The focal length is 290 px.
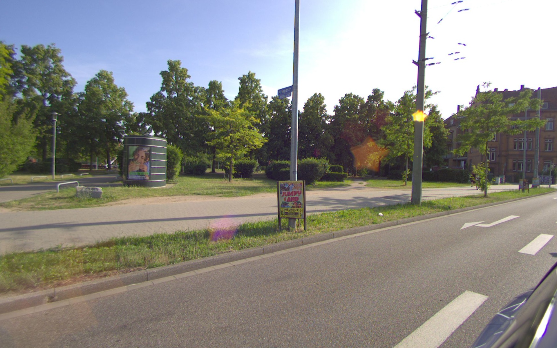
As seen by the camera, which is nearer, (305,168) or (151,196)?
(151,196)

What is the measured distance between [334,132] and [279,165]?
1462 centimetres

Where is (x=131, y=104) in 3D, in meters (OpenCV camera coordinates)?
(-20.85, -9.28, 41.93)

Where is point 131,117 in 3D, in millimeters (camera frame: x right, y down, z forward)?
(-20044, -7161, 40370)

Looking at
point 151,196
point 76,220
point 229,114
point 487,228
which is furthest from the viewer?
point 229,114

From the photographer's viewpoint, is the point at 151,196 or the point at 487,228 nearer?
the point at 487,228

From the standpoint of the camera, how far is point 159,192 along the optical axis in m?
12.8

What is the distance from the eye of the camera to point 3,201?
29.8ft

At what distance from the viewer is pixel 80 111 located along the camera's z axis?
33105 mm

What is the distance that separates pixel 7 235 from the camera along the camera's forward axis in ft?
17.8

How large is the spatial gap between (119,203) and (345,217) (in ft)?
24.0

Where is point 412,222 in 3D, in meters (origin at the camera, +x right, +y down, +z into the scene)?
(4.12, 1.50, 8.62)

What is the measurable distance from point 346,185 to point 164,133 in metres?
23.1

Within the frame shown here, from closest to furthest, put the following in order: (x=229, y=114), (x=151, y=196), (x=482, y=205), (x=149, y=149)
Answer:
(x=151, y=196) → (x=482, y=205) → (x=149, y=149) → (x=229, y=114)

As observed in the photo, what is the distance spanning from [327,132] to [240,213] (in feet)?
112

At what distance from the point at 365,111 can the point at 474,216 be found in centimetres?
3634

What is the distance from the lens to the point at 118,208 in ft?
27.7

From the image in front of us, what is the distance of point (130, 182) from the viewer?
1513 cm

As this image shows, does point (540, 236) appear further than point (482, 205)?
No

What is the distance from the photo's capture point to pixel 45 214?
728 cm

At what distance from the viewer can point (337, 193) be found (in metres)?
15.8

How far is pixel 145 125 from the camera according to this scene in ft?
121

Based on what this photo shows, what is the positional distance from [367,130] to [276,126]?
45.6 ft
